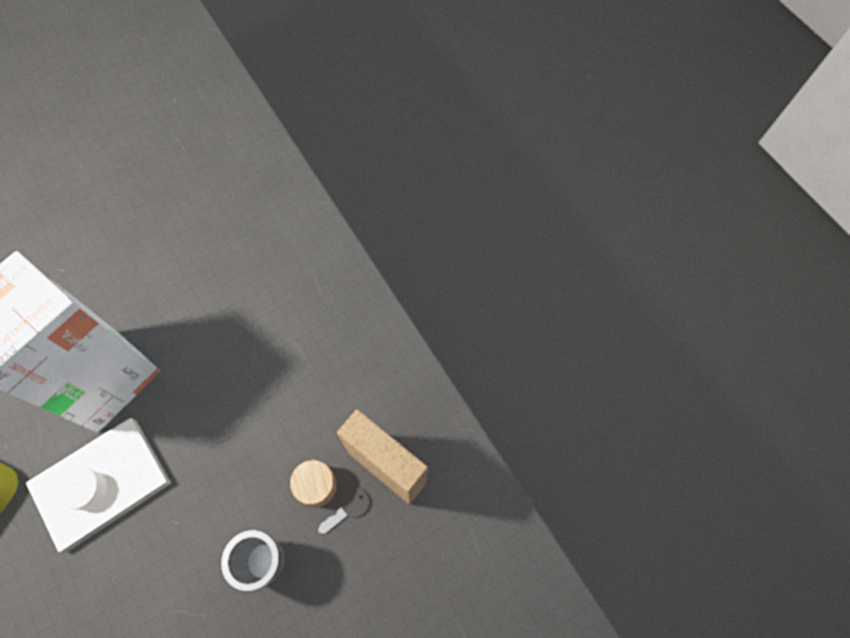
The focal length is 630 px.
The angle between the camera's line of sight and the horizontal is 68°.
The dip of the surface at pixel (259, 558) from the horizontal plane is 0°.
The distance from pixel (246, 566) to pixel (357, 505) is 110 millimeters.
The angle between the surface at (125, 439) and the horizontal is 0°.
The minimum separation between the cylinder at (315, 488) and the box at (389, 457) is 23 millimeters.
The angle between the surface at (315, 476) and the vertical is 90°.
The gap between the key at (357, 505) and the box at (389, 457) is 17 millimeters.
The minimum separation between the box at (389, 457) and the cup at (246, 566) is 97 millimeters.
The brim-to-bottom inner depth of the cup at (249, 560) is 51 millimeters.
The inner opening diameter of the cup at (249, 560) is 37 millimeters.
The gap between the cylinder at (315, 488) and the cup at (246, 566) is 38 millimeters.
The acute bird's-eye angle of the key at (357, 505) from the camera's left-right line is 30°.
